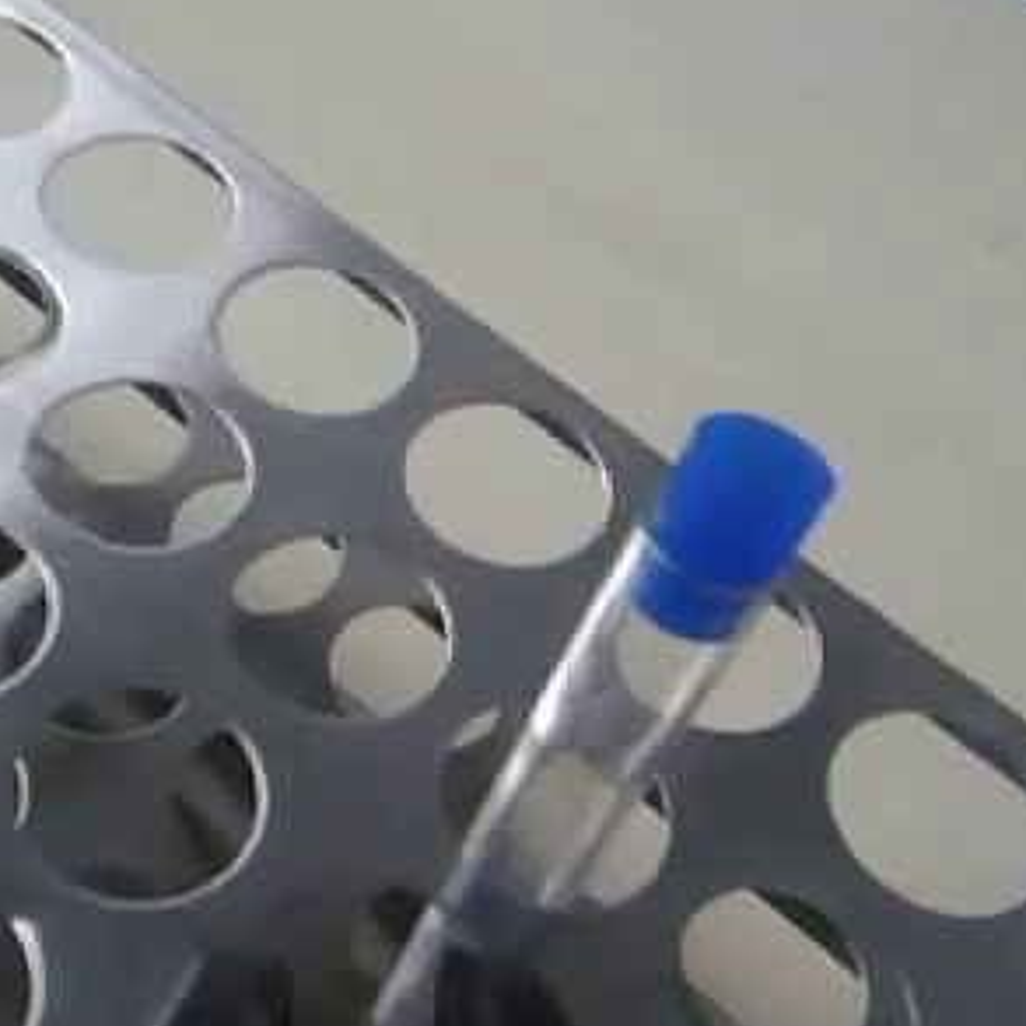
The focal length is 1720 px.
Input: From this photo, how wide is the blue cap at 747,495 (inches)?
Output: Just about 0.4 inches.
